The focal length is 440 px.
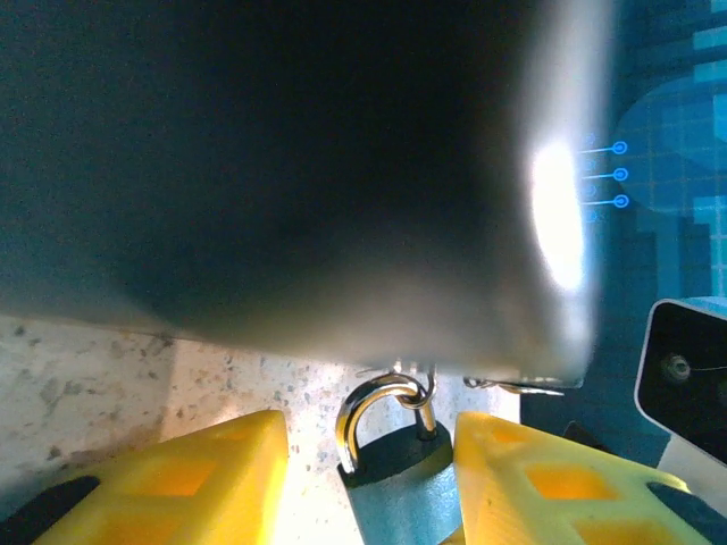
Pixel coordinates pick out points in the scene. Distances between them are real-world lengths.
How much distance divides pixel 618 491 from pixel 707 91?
69.7 cm

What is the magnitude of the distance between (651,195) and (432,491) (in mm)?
631

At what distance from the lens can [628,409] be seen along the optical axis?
586 millimetres

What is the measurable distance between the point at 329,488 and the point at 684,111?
0.669 meters

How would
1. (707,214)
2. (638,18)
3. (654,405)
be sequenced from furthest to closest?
(638,18)
(707,214)
(654,405)

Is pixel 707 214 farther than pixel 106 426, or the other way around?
pixel 707 214

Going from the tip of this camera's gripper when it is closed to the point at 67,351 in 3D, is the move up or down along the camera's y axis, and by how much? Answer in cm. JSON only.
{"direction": "up", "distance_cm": 2.1}

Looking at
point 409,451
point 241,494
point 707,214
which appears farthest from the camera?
point 707,214

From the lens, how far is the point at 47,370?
0.223 ft

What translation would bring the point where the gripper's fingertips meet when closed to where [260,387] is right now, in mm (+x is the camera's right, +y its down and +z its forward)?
(-28, -4, 21)

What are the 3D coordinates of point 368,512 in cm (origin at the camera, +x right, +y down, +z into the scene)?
(0.1, 5.2, 9.4)

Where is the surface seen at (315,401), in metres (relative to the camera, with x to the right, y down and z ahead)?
(-0.015, 0.040, 0.137)

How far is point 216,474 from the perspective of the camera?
66mm

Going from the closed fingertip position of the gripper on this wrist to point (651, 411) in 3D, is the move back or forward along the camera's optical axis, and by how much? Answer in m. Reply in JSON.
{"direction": "forward", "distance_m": 0.052}

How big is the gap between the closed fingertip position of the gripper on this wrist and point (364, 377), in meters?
0.074

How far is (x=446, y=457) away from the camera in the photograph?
9.8cm

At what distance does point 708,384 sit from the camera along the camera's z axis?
129 millimetres

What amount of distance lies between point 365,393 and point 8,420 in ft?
0.207

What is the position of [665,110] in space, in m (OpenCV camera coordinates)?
(0.402, -0.215, 0.582)

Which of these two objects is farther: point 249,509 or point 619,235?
point 619,235

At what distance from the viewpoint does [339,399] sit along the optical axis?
15.0 centimetres

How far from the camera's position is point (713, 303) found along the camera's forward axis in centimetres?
13.5

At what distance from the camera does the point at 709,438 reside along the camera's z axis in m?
0.129

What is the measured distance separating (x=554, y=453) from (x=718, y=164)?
661mm

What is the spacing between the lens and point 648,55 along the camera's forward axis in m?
0.593

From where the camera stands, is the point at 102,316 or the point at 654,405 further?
the point at 654,405

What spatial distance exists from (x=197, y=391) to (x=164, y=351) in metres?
0.013
